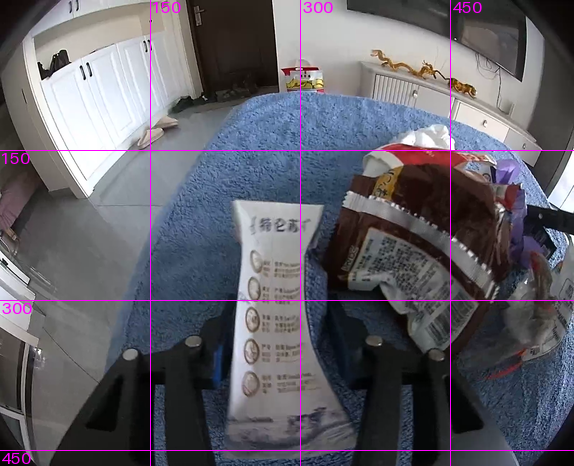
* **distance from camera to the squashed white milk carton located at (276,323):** 0.09 m
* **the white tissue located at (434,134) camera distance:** 0.20 m
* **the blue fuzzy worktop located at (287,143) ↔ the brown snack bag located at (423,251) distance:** 0.19 m
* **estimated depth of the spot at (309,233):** 0.11 m
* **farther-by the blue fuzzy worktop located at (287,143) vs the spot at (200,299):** 0.10 m
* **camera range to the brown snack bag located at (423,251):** 0.10 m
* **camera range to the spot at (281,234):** 0.11 m
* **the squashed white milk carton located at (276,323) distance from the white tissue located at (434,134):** 0.27 m
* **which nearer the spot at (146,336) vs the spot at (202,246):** The spot at (146,336)
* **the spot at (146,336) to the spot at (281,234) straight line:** 0.11 m
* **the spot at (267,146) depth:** 0.23 m
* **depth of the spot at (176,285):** 0.14 m
